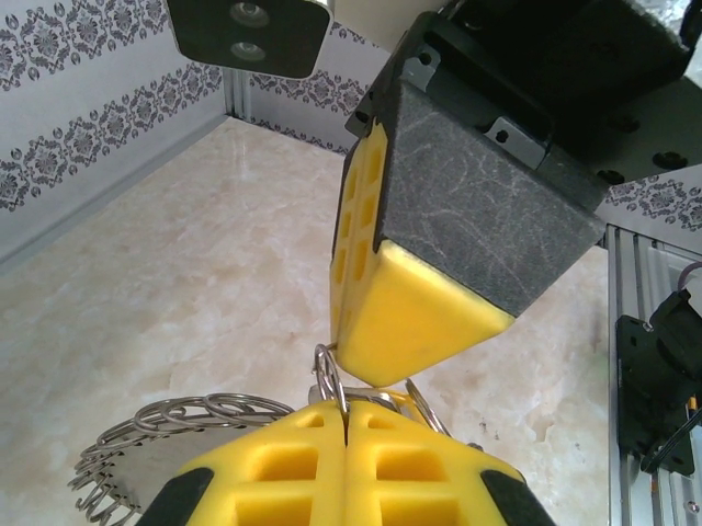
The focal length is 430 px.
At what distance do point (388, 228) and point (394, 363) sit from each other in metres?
0.035

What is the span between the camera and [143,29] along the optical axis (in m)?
0.620

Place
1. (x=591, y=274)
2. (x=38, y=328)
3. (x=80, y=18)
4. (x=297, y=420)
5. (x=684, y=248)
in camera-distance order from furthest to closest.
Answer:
(x=684, y=248) → (x=591, y=274) → (x=80, y=18) → (x=38, y=328) → (x=297, y=420)

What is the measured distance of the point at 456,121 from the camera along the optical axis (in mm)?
93

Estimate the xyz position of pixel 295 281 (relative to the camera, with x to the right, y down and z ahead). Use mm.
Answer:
(-62, 19, 560)

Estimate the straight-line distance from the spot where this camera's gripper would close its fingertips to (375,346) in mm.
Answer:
19

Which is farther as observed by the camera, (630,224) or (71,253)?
(630,224)

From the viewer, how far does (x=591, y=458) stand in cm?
44.0

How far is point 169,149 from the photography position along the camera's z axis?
740 mm

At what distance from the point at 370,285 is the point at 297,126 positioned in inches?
32.64

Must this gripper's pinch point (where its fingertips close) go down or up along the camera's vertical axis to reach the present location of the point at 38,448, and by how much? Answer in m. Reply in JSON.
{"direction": "down", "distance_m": 0.131}

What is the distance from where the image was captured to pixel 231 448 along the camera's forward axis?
7.1 cm

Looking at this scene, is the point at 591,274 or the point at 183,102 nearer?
the point at 591,274

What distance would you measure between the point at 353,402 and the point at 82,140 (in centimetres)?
66.0

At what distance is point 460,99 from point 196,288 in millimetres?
483

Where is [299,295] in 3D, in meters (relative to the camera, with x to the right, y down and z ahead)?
(-0.055, 0.036, 0.545)

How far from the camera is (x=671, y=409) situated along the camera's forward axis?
46.9 cm

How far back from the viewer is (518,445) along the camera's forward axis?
0.442 m

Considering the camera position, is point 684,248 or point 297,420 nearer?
point 297,420

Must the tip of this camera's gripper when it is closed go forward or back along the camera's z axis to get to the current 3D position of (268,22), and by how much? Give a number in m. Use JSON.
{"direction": "forward", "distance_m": 0.017}

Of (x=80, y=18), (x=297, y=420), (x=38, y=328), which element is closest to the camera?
(x=297, y=420)

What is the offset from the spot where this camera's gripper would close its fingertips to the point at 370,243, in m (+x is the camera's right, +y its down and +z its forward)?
(0.005, -0.039, 0.003)

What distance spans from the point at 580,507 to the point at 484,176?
1.457ft

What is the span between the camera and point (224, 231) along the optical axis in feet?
1.993

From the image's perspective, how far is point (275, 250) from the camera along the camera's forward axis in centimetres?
59.5

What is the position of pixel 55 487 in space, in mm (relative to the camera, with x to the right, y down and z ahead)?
(-249, 191, 368)
